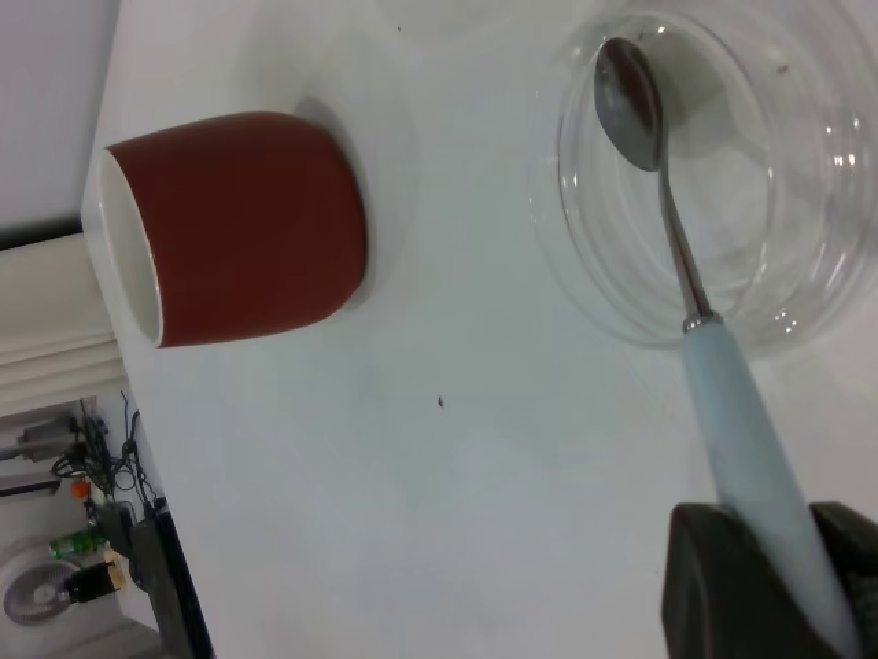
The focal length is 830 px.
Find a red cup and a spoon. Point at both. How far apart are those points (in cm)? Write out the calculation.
Red cup: pixel (233, 213), depth ~ 31.1 cm
Spoon: pixel (755, 477), depth ~ 11.6 cm
Difference across the image ~ 13.5 cm
Depth difference = 31.1 - 11.6 = 19.5 cm
Straight-line distance = sqrt(difference across the image**2 + depth difference**2) = sqrt(13.5**2 + 19.5**2) = 23.7 cm
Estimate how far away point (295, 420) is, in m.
0.484
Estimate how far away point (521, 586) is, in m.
0.312
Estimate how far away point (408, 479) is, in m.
0.373
